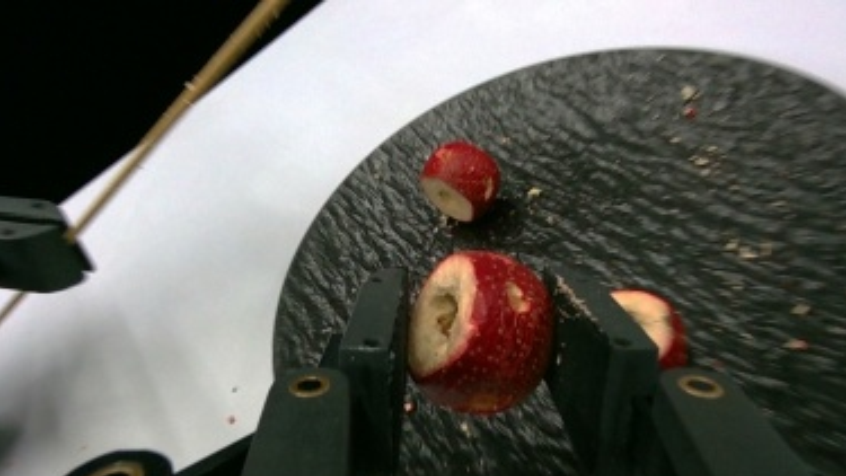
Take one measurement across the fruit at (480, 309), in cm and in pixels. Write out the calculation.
Physical span ≈ 3.0 cm
Opposite edges: (480, 251), (480, 411)
Span in the image = 411 - 251 = 160 px
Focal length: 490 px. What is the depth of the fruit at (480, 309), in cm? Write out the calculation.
Distance = focal length × physical span / span in the image = 490 × 3.0 / 160 = 9.2 cm
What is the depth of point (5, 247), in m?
0.141
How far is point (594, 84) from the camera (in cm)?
20.9
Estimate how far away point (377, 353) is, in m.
0.071
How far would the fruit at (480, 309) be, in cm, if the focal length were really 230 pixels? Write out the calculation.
Distance = focal length × physical span / span in the image = 230 × 3.0 / 160 = 4.3 cm
